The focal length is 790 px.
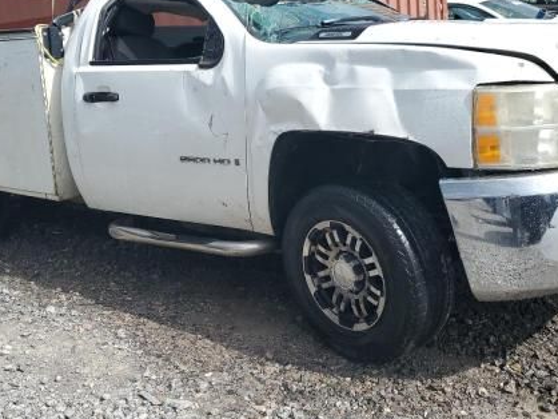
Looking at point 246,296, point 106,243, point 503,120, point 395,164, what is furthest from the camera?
point 106,243

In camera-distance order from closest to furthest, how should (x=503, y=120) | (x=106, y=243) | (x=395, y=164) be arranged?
1. (x=503, y=120)
2. (x=395, y=164)
3. (x=106, y=243)

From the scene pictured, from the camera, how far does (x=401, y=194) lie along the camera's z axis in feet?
11.8

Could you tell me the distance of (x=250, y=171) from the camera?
3.97 m

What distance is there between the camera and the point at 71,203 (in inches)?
215

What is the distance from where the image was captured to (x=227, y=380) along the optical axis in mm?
3723

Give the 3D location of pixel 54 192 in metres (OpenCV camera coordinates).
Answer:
(-1.45, -0.11, 5.10)

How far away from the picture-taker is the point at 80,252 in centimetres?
585

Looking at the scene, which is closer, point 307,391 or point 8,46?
point 307,391

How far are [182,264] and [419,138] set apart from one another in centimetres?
249

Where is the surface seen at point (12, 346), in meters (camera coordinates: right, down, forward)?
(-1.44, 0.74, 4.27)

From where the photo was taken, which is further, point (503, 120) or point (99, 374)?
point (99, 374)

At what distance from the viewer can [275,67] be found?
12.4 feet

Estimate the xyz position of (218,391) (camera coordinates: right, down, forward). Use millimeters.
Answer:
(-277, 830, 3626)

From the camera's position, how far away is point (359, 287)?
3.69 meters

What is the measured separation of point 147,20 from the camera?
499cm

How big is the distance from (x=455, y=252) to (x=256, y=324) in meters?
1.19

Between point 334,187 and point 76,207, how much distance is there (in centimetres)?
292

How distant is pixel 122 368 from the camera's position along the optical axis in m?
3.91

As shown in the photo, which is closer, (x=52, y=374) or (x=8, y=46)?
(x=52, y=374)

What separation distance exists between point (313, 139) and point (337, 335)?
37.3 inches

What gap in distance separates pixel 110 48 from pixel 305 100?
1713mm

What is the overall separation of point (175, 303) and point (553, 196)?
7.85 ft
